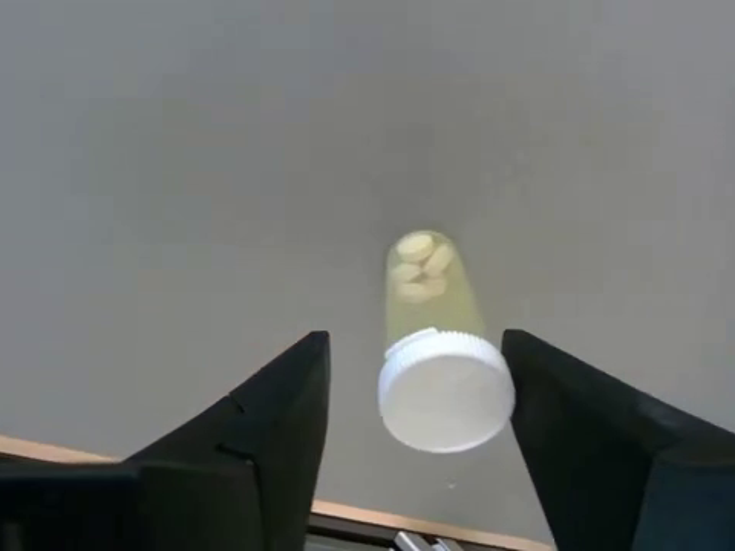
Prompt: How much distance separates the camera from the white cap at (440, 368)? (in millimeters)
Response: About 92 mm from the camera.

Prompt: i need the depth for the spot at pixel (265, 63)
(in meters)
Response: The depth is 0.123 m.

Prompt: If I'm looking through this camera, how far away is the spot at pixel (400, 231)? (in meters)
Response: It's about 0.144 m away.

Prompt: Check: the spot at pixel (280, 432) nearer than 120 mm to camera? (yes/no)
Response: yes

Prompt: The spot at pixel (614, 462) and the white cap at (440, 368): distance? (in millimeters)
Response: I'd say 34 mm.

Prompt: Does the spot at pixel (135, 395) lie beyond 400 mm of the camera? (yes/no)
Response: no

